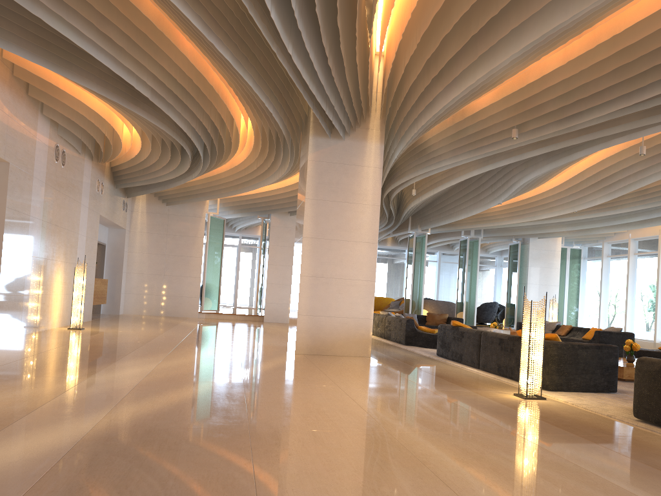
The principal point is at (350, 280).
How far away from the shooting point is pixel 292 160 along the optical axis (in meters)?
11.7

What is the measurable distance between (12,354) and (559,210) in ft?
42.6

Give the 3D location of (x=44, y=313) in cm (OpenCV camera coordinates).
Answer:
(-557, 59, 1043)

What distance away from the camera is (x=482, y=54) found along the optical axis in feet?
21.0

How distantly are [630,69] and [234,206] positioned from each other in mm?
14573

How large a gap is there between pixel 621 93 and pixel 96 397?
259 inches

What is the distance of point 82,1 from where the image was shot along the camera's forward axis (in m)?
5.88

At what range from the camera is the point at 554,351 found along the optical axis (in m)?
6.63

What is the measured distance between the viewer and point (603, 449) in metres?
4.00

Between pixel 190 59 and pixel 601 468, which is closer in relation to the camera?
pixel 601 468

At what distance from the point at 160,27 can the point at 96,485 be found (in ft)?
18.7

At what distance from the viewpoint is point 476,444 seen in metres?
3.91

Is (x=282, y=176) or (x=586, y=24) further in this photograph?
(x=282, y=176)

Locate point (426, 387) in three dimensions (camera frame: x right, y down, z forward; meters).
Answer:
(0.86, 1.19, 6.45)

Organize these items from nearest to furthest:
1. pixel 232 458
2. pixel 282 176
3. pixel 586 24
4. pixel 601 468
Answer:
pixel 232 458, pixel 601 468, pixel 586 24, pixel 282 176

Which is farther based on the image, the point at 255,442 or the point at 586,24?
the point at 586,24

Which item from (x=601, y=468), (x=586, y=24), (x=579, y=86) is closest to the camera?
(x=601, y=468)

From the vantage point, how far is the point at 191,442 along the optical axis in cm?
349

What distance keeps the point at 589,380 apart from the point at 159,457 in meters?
5.24

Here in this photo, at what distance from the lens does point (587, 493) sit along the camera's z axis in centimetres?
301

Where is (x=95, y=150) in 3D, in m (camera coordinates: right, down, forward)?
(-5.88, -3.02, 13.22)

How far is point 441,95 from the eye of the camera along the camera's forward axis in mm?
7507

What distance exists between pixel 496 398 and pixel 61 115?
28.9 ft
